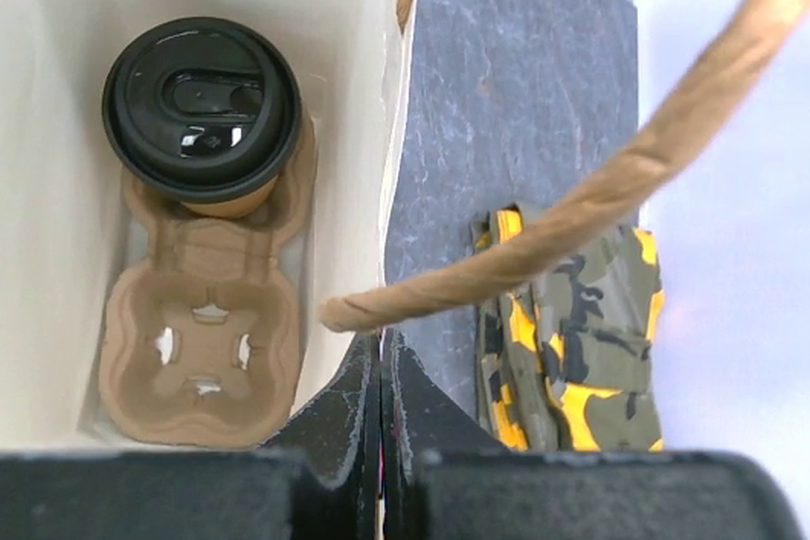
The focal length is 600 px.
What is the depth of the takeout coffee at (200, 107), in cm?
26.1
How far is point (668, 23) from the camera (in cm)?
77.6
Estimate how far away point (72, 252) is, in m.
0.278
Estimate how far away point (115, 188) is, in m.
0.309
